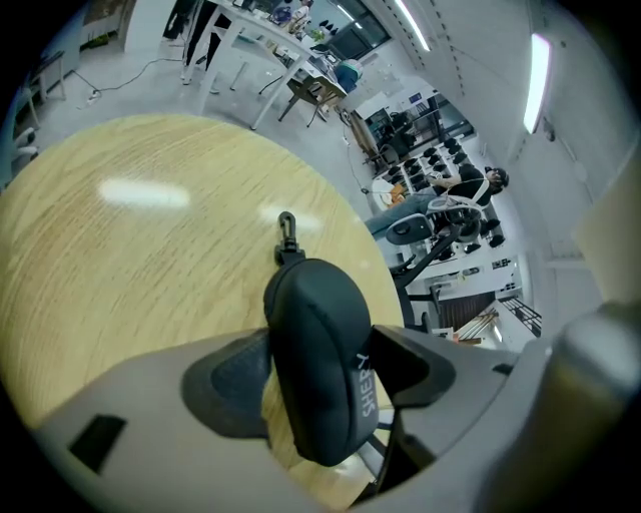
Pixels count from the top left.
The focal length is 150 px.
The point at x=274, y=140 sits 1.214 m from the camera.
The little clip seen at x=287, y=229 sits 0.133 m from the camera.
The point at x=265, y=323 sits 0.100 m from the camera.
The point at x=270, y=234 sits 0.128 m from the camera.
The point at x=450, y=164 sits 1.920 m from the camera.
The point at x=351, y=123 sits 3.142 m from the camera.
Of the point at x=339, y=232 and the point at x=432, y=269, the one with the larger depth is the point at x=432, y=269.
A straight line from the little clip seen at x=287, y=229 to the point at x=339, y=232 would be 0.081 m long.
